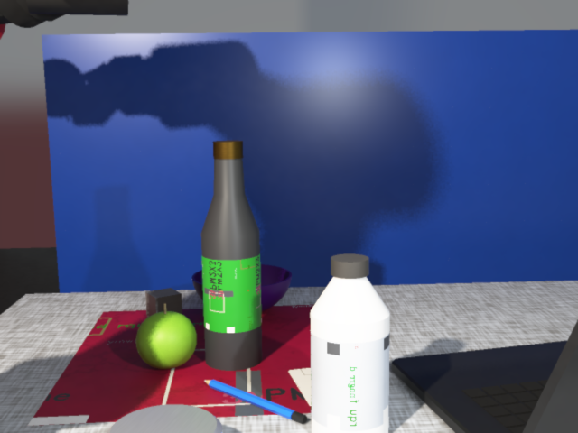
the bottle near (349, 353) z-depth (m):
0.521
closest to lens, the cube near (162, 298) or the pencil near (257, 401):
pencil
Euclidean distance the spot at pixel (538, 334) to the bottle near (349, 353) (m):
0.365
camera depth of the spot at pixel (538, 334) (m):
0.792
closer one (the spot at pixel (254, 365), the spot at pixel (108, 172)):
spot at pixel (254, 365)
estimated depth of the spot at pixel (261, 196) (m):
1.186
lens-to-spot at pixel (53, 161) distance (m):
1.161
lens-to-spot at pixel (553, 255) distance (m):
1.225
